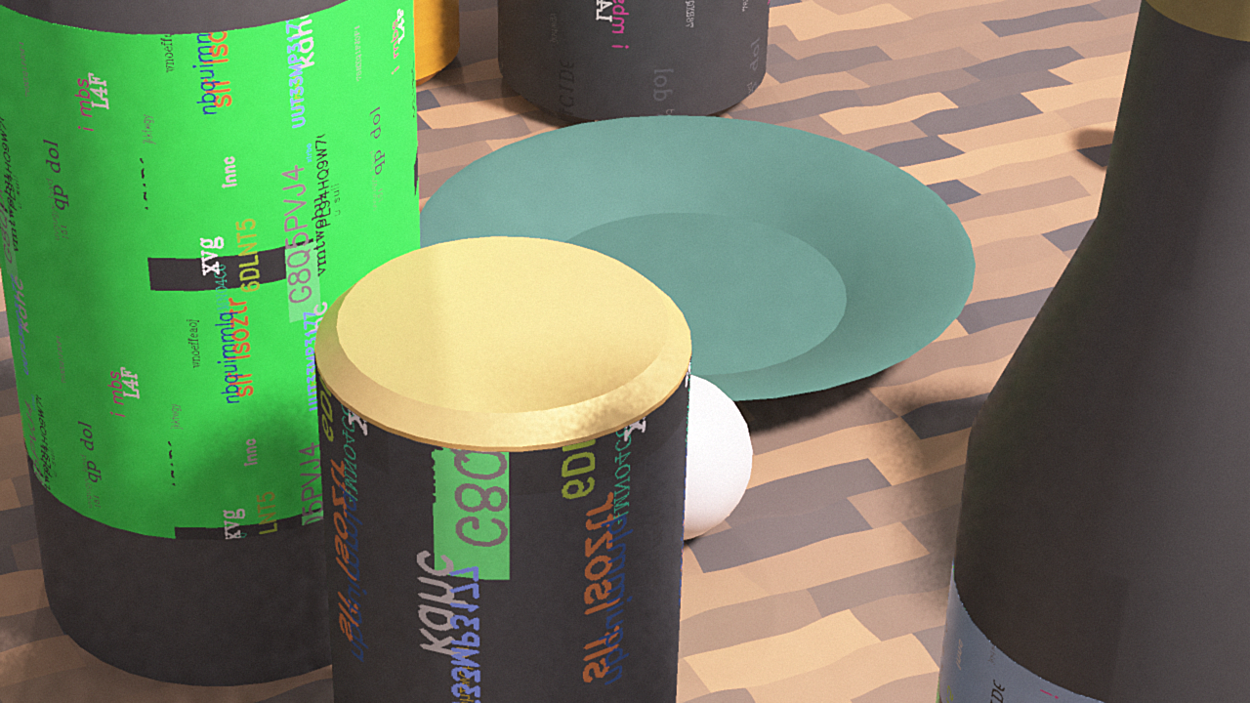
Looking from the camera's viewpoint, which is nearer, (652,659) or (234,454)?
(652,659)

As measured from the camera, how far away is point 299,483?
49.4cm

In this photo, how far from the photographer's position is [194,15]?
432mm

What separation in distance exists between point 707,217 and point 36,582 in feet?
0.760

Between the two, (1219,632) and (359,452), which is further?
(359,452)

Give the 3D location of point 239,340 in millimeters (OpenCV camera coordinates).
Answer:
(-76, -2, 471)

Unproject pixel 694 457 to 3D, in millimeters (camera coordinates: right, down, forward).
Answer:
(16, 24, 540)

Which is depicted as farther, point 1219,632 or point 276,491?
point 276,491

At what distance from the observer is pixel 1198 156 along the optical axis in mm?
313

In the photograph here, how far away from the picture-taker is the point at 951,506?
1.899ft

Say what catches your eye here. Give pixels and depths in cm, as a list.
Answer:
- plate [736, 239]: 67.7 cm

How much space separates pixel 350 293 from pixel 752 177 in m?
0.288

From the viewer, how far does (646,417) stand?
40.1 centimetres

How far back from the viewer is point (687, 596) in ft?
1.796

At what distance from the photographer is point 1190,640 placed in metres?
0.336

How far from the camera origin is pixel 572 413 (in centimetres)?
39.4

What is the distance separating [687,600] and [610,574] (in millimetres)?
135

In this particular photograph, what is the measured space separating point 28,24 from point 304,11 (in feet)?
0.166
